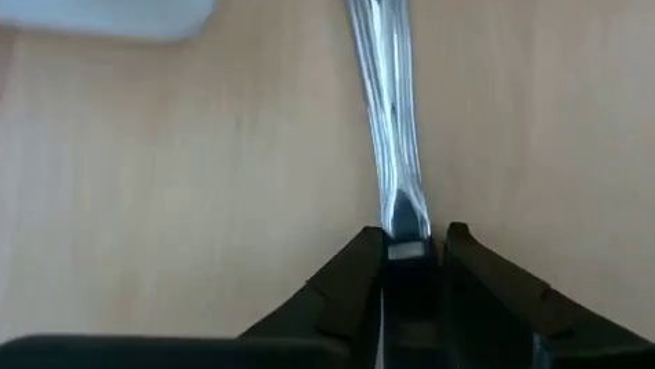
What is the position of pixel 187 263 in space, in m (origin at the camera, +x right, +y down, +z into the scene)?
(-0.027, 0.015, 0.088)

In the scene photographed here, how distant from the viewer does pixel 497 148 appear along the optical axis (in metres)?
0.082

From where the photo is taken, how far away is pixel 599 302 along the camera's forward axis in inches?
3.14

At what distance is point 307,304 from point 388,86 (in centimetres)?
4.2

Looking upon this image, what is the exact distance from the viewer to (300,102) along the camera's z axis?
8.6cm

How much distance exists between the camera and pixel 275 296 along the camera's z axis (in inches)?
3.37

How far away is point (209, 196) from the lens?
88 millimetres

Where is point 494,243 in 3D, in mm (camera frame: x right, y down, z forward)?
(32, 11, 83)

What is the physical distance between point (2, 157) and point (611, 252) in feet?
0.395

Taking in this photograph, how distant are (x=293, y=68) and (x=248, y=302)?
0.149 ft

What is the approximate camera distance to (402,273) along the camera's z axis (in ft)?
0.280

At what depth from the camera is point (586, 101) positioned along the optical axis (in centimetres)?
8.1

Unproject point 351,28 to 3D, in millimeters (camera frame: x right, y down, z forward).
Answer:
(5, -30, 85)

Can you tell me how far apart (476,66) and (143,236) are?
72 millimetres

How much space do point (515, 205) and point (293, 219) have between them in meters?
0.042

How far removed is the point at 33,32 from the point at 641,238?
126mm

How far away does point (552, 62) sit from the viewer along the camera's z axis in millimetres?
82

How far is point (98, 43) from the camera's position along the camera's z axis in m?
0.093
